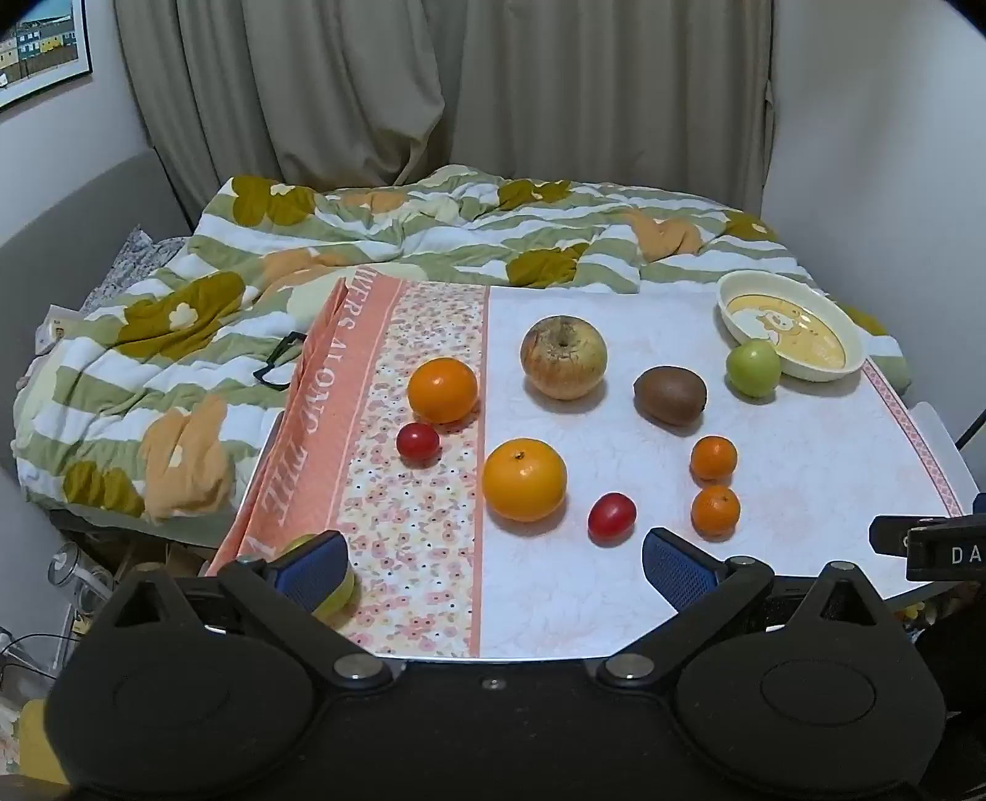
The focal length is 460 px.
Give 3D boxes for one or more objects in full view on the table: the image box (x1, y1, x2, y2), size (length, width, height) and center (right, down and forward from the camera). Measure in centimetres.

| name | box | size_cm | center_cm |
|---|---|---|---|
| orange fruit | [691, 486, 741, 540] | [3.4, 2.9, 2.7] | [15.8, 8.0, 29.5] |
| orange fruit | [481, 438, 567, 522] | [5.4, 4.6, 4.6] | [2.1, 6.1, 30.9] |
| red cherry tomato | [588, 492, 637, 541] | [3.0, 2.6, 2.3] | [8.1, 8.2, 30.1] |
| orange fruit | [690, 436, 738, 481] | [3.6, 2.5, 3.1] | [16.9, 4.7, 32.5] |
| red cherry tomato | [396, 422, 440, 461] | [3.0, 2.3, 2.4] | [-5.8, 3.6, 35.6] |
| brown kiwi | [634, 366, 707, 426] | [6.0, 4.2, 3.8] | [14.9, -0.2, 37.2] |
| orange fruit | [407, 357, 478, 424] | [5.4, 4.1, 4.2] | [-4.0, -0.3, 38.2] |

